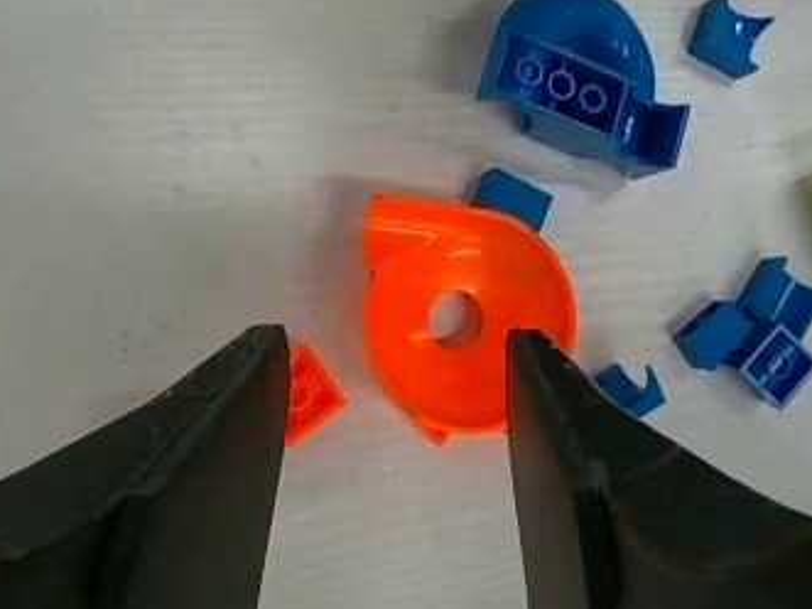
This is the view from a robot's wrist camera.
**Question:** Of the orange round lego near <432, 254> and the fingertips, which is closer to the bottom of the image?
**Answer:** the fingertips

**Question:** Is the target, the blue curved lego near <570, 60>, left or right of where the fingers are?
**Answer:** right

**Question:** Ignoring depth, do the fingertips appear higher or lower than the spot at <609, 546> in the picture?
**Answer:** higher

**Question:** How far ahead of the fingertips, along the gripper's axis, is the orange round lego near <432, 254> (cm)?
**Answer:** 4.5 cm

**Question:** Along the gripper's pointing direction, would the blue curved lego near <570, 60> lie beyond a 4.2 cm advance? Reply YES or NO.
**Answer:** YES

